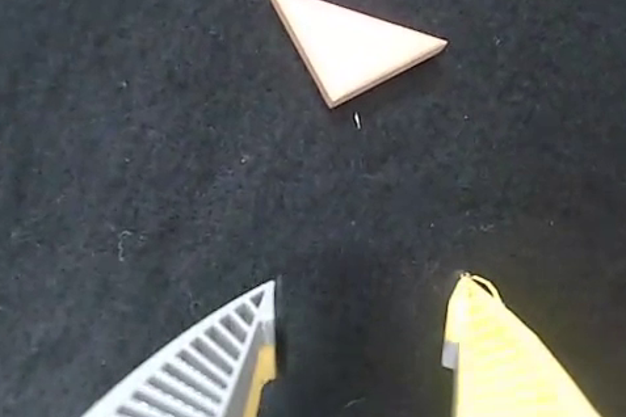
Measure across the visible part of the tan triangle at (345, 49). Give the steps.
Real size: about 2.7 cm
Edges: (328, 105), (358, 12)
Size in pixels = sqrt((358 - 328)^2 + (105 - 12)^2) = 98 px
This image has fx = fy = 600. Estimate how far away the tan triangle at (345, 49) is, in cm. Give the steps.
Distance = focal length * real size / size in pixels = 600 * 2.7 / 98 = 16.5 cm
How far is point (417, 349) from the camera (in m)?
0.157
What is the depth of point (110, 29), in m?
0.162
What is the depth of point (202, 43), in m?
0.163
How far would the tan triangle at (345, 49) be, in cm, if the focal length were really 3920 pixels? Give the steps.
Distance = focal length * real size / size in pixels = 3920 * 2.7 / 98 = 108.0 cm
